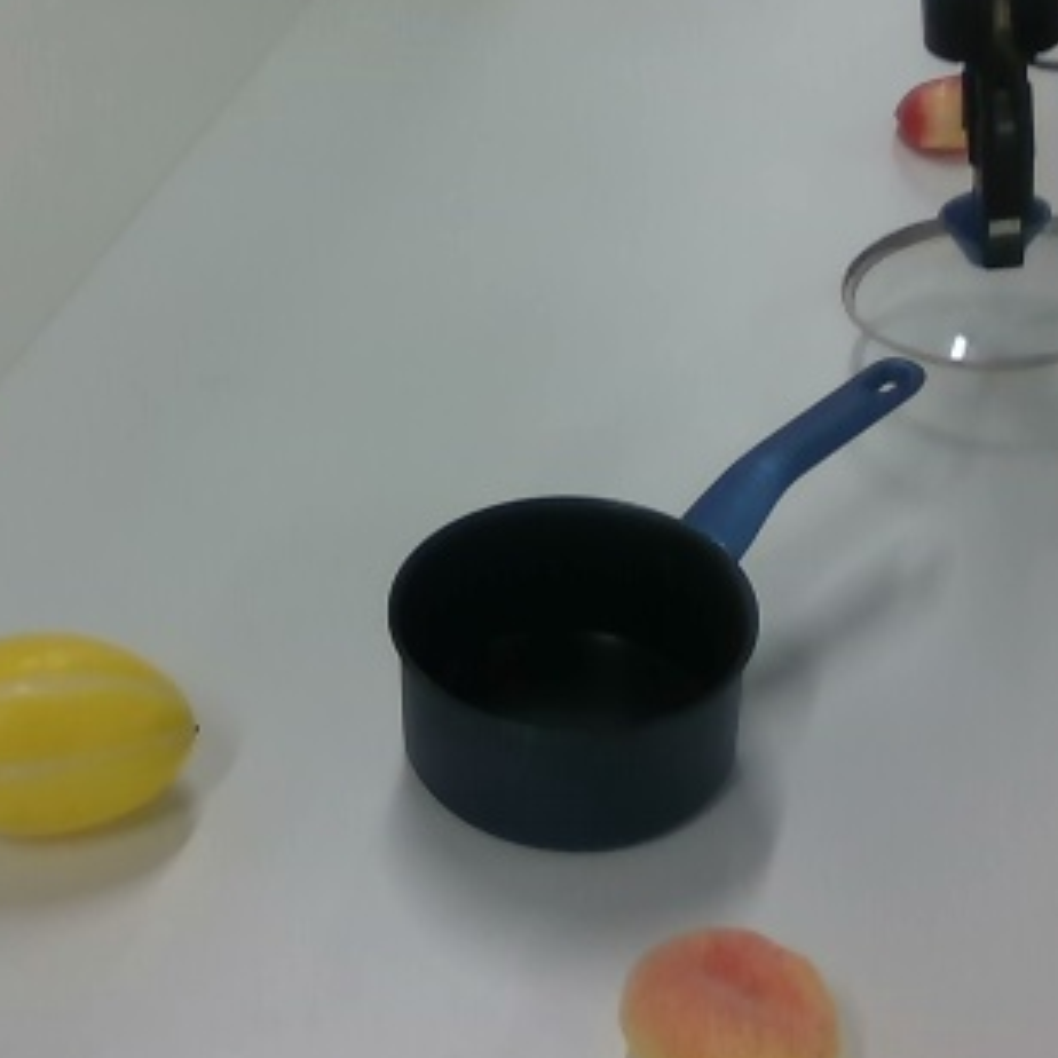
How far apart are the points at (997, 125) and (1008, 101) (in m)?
0.024
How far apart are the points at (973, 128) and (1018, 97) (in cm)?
3.5
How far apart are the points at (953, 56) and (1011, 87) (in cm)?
3.5
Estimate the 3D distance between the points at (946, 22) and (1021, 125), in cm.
7.0
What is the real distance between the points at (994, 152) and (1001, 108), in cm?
2.6
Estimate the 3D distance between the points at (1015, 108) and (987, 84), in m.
0.020
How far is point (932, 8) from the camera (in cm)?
112.9
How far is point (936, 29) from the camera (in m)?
1.131
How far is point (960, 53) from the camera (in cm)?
112.4
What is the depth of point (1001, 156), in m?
1.116
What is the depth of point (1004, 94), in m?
1.126
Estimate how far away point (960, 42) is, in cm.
112.1
